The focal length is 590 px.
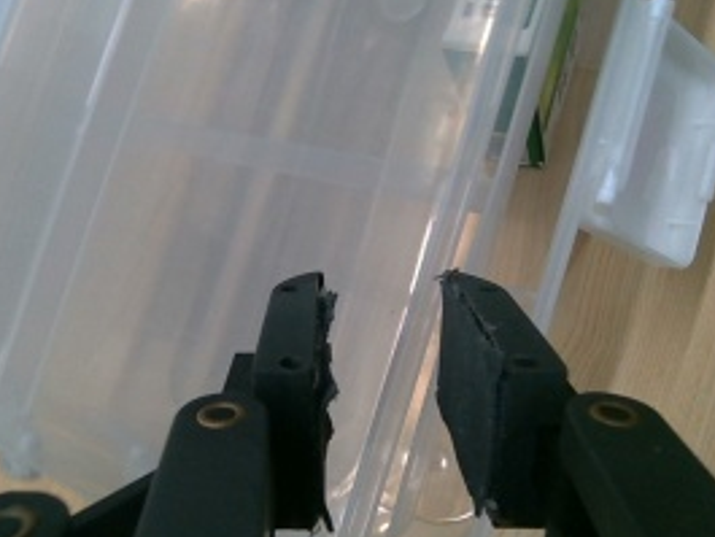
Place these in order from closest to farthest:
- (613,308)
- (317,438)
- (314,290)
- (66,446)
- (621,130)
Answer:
(317,438), (314,290), (621,130), (613,308), (66,446)

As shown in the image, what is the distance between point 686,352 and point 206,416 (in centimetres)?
21.8

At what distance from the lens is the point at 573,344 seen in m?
0.247

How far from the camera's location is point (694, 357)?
0.761 ft

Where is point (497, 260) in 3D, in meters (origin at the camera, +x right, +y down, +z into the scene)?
(0.062, -0.003, 0.265)

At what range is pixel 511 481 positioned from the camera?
82 millimetres

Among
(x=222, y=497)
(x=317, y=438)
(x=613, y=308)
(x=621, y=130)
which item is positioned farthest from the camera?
(x=613, y=308)

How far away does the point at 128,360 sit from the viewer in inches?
11.85

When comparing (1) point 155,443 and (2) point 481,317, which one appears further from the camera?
(1) point 155,443

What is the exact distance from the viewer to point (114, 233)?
0.310 metres

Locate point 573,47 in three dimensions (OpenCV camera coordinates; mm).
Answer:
(93, -96, 262)

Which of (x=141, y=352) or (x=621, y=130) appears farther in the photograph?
(x=141, y=352)

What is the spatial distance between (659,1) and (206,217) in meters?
0.221

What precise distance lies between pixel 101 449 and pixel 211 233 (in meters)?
0.126

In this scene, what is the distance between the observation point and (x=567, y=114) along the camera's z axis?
0.886ft

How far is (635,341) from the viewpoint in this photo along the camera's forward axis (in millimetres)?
240

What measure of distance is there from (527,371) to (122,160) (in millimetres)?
288

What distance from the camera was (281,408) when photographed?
3.11 inches

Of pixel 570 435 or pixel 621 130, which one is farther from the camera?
pixel 621 130

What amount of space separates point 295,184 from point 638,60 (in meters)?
0.175

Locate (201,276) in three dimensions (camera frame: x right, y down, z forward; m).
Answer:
(-0.083, 0.004, 0.305)

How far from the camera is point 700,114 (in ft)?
0.645

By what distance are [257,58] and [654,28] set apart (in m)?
0.206
